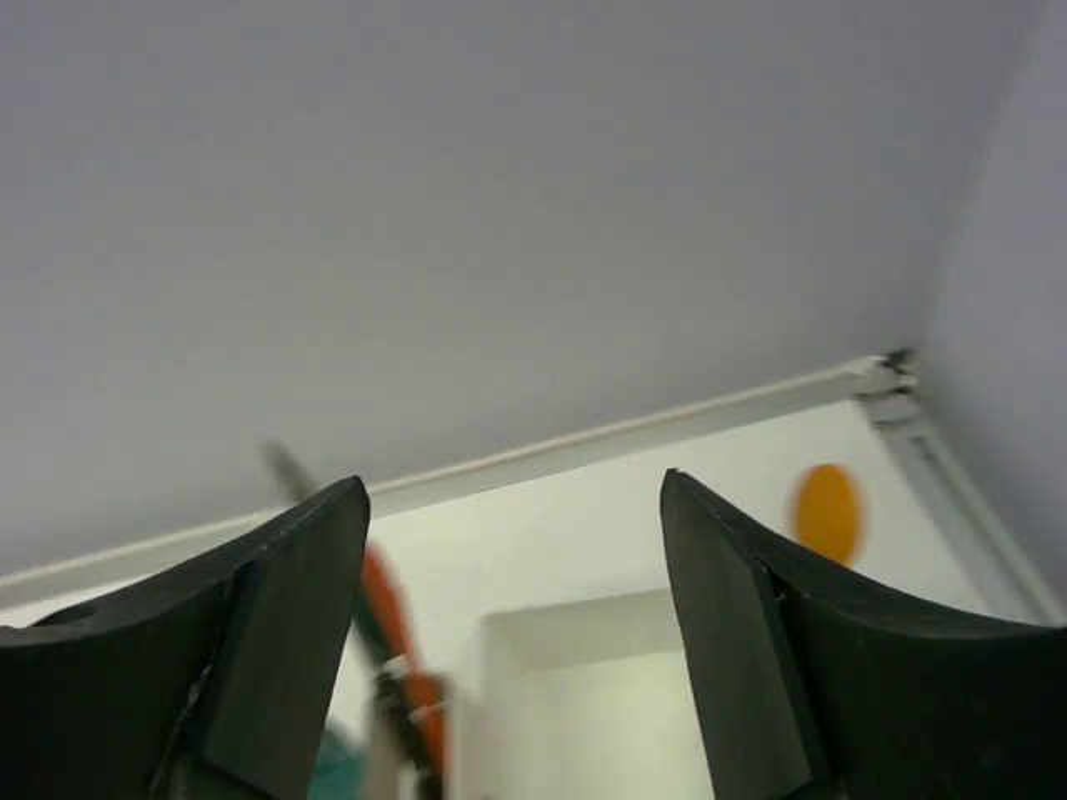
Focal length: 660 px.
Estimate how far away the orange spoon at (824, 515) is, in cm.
41.8
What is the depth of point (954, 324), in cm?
49.1
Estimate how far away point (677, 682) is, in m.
0.394
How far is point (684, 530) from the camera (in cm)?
13.2
